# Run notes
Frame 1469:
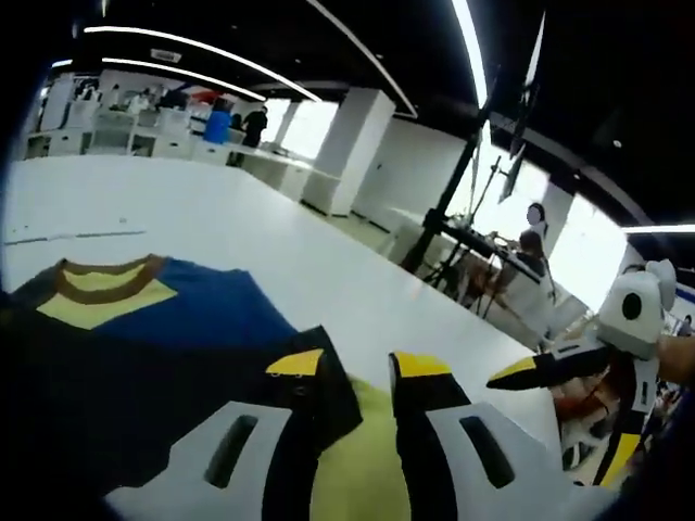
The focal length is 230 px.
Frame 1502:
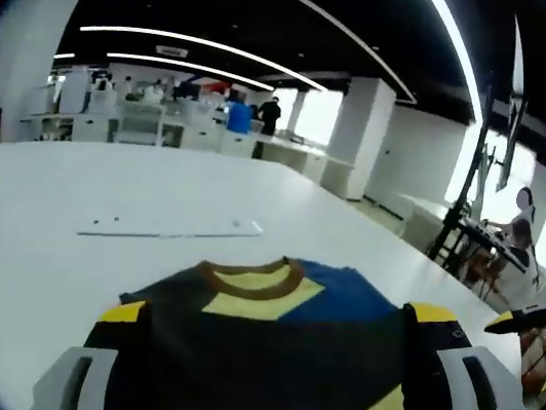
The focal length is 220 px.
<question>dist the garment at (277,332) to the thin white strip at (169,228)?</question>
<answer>approx. 8.2 inches</answer>
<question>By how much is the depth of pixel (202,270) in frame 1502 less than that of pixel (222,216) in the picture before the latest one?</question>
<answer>4.9 inches</answer>
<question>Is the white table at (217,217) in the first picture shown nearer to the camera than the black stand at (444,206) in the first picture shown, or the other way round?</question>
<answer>the white table</answer>
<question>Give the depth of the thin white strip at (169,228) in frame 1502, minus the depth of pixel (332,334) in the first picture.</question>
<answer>2.8 inches</answer>
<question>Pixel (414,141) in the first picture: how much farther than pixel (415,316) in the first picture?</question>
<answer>approx. 162.7 inches</answer>
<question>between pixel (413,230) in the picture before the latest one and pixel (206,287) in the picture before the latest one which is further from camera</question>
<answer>pixel (413,230) in the picture before the latest one</answer>
